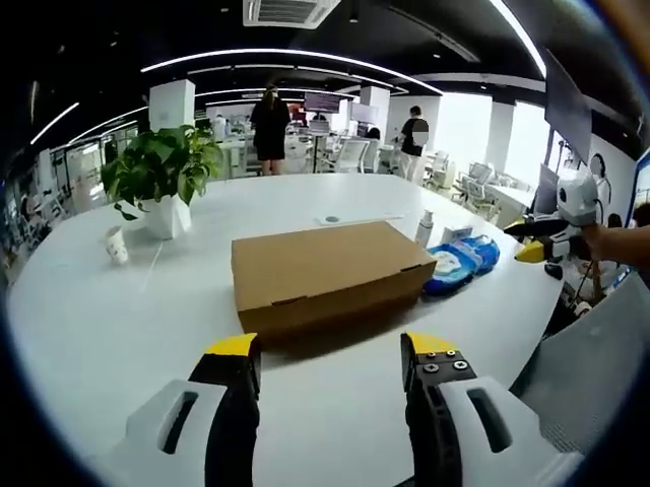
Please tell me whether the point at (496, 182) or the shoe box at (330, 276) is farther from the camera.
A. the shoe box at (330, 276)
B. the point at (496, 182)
B.
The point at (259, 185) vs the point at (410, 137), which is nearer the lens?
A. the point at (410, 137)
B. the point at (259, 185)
B.
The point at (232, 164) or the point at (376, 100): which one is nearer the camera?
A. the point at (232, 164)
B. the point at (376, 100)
A.
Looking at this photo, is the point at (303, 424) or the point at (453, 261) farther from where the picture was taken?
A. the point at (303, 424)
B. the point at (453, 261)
B.
